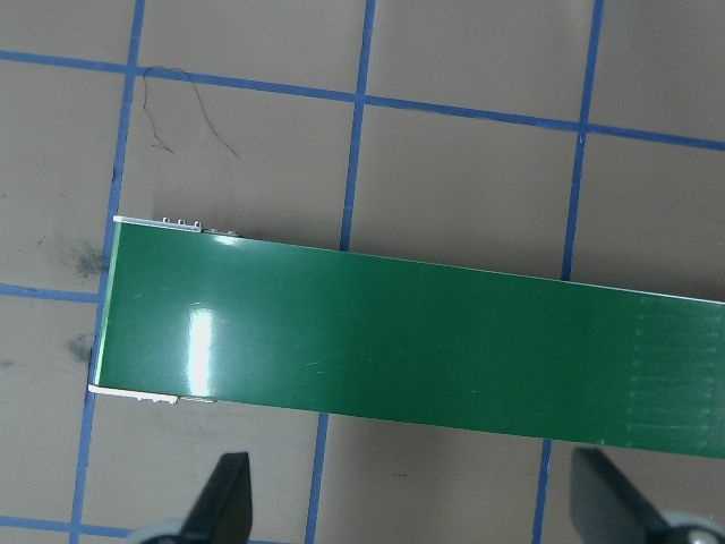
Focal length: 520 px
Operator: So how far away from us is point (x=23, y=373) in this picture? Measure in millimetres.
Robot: 536 millimetres.
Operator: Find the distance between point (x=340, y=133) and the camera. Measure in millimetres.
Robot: 558 millimetres.
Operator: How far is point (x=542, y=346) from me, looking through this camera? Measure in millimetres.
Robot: 485 millimetres.
